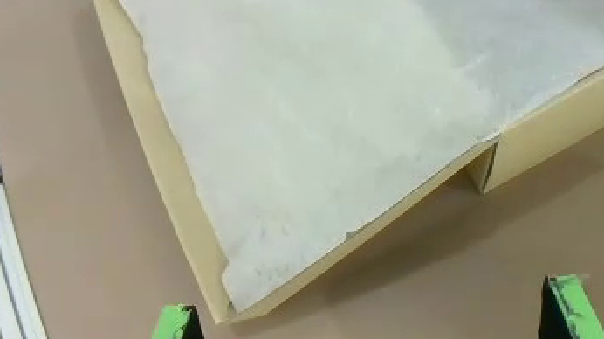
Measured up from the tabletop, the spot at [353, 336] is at 0 millimetres.
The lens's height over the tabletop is 440 millimetres.
